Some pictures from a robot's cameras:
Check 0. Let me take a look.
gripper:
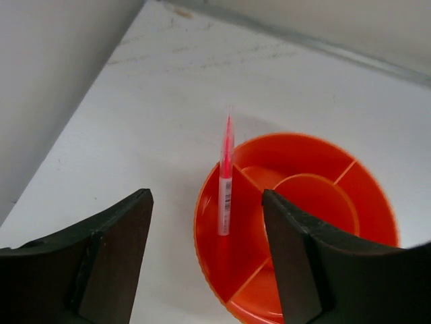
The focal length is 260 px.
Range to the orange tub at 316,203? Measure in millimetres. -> 182 millimetres
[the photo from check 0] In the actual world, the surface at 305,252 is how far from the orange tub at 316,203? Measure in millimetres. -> 110 millimetres
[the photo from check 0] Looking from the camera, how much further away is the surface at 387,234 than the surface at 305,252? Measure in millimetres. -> 110 millimetres
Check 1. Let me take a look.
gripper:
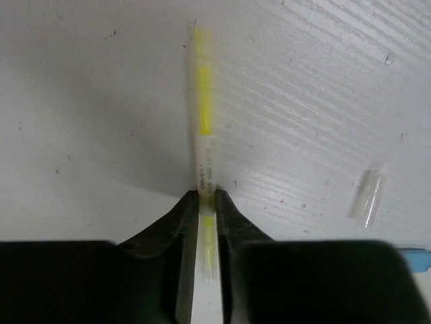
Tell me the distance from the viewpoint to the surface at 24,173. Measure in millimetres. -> 142 millimetres
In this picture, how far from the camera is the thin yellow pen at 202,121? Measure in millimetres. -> 129 millimetres
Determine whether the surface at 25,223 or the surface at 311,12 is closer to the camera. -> the surface at 311,12
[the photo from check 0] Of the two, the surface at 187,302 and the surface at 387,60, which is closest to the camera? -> the surface at 187,302
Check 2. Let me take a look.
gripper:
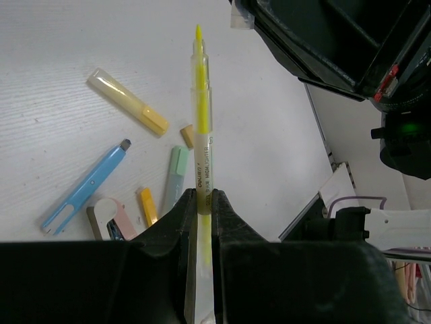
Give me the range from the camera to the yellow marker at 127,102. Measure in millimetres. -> 352 millimetres
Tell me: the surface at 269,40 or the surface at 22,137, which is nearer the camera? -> the surface at 269,40
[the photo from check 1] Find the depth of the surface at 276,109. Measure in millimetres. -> 127 millimetres
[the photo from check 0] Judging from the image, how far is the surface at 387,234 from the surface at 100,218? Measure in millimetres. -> 193 millimetres
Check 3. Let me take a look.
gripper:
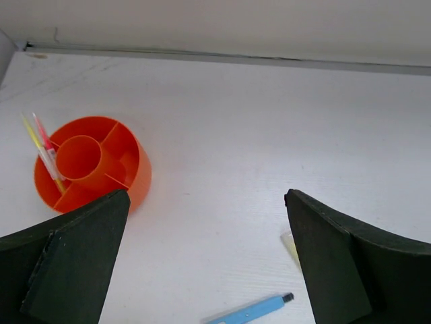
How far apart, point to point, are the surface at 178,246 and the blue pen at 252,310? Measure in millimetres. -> 145 millimetres
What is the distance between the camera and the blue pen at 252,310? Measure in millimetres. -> 380 millimetres
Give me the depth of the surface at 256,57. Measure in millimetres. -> 539 millimetres
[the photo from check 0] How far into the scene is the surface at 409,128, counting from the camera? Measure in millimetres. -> 328 millimetres
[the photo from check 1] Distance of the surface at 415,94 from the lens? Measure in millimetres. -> 124 millimetres
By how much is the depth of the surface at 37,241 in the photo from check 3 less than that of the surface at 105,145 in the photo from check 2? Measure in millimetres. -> 253 millimetres
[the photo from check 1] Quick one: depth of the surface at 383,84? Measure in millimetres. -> 122 millimetres
